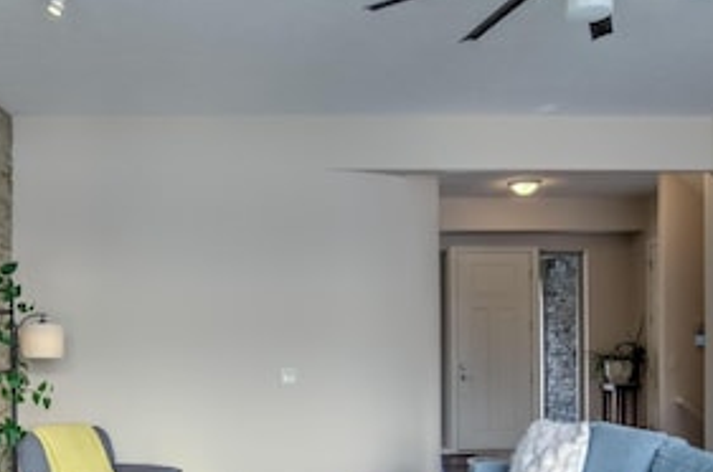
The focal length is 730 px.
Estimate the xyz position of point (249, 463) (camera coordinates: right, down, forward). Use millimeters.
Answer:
(-774, 1633, 5037)

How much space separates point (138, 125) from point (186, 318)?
4.68 ft

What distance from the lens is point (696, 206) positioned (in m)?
7.10

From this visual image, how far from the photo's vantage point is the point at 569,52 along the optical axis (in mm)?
4327

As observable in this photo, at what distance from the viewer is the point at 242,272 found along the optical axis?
205 inches

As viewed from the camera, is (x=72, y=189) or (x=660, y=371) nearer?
(x=72, y=189)

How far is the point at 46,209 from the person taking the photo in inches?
201

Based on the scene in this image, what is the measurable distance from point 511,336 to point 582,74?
410 cm

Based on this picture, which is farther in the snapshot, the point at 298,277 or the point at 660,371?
the point at 660,371

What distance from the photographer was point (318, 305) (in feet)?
17.3

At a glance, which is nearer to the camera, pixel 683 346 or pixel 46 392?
pixel 46 392

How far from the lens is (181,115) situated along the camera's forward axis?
5.23m

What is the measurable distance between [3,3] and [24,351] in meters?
2.22

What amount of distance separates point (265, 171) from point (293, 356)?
1349mm

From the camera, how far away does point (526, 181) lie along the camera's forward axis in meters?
6.46

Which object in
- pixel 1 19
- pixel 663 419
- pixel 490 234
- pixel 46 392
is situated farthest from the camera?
pixel 490 234

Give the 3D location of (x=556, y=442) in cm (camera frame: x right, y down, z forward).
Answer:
(103, 109, 384)

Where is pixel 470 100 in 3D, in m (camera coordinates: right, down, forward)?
(0.74, -0.89, 5.14)

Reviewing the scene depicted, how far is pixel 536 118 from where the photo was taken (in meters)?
5.58

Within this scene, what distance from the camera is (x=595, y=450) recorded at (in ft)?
12.4

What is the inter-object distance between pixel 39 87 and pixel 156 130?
0.89 metres

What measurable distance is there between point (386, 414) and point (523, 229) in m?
3.26

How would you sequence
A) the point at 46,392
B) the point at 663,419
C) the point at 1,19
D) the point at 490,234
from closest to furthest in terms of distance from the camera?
1. the point at 1,19
2. the point at 46,392
3. the point at 663,419
4. the point at 490,234
